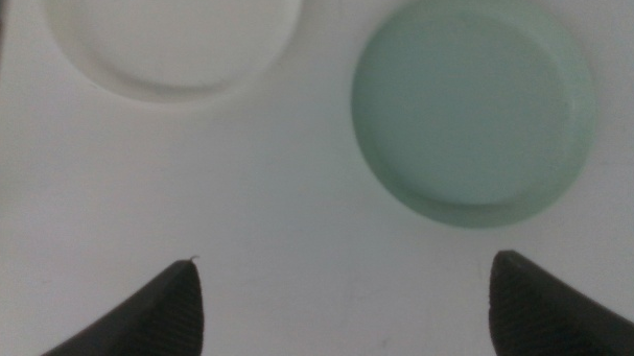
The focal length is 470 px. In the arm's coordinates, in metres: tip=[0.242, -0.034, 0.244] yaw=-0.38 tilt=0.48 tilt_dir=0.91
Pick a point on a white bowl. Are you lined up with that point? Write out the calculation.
White bowl: pixel (168, 32)
Spot straight below the gripper: (296, 243)
Offset right in the picture ≈ -0.091 m
Offset up in the picture ≈ 0.160 m
Picture right, in the arm's axes = (cos(yaw), sin(yaw)) = (cos(-0.38), sin(-0.38)) = (0.929, -0.371)
Picture up, in the arm's axes = (-sin(yaw), cos(yaw)) = (0.371, 0.929)
Move = offset right × picture right + offset up × picture up = -0.091 × (0.929, -0.371) + 0.160 × (0.371, 0.929) = (-0.025, 0.182) m
New position = tip + move = (0.242, -0.034) + (-0.025, 0.182) = (0.217, 0.148) m
Length of the move = √((-0.025)² + 0.182²) = 0.184 m
Lined up (within 0.02 m)? 0.184 ≥ 0.02, so no
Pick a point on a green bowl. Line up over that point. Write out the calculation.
Green bowl: pixel (472, 104)
Spot straight below the gripper: (296, 243)
Offset right in the picture ≈ 0.139 m
Offset up in the picture ≈ 0.102 m
Picture right, in the arm's axes = (cos(yaw), sin(yaw)) = (cos(-0.38), sin(-0.38)) = (0.929, -0.371)
Picture up, in the arm's axes = (-sin(yaw), cos(yaw)) = (0.371, 0.929)
Move = offset right × picture right + offset up × picture up = 0.139 × (0.929, -0.371) + 0.102 × (0.371, 0.929) = (0.167, 0.043) m
New position = tip + move = (0.242, -0.034) + (0.167, 0.043) = (0.409, 0.009) m
Length of the move = √(0.167² + 0.043²) = 0.172 m
Lined up already (within 0.02 m)? 0.172 ≥ 0.02, so no
